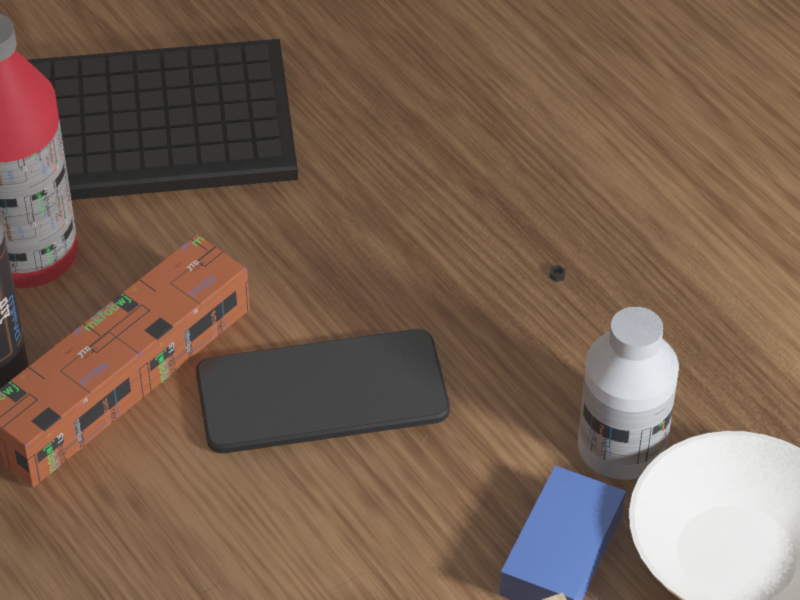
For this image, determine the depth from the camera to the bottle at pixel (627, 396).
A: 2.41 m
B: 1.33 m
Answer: B
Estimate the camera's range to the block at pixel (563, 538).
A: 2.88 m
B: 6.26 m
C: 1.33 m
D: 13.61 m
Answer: C
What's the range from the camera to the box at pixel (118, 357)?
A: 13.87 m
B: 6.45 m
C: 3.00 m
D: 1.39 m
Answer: D
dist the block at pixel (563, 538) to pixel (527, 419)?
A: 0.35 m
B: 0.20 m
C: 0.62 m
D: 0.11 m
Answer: D
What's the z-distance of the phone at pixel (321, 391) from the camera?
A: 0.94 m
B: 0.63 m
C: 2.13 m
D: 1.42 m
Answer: D
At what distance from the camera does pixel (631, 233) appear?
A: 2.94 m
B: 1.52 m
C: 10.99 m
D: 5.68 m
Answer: B
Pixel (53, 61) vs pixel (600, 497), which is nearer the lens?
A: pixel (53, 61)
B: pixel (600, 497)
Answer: B
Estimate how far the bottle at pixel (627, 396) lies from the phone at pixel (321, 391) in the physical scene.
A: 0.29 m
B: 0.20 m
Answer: B
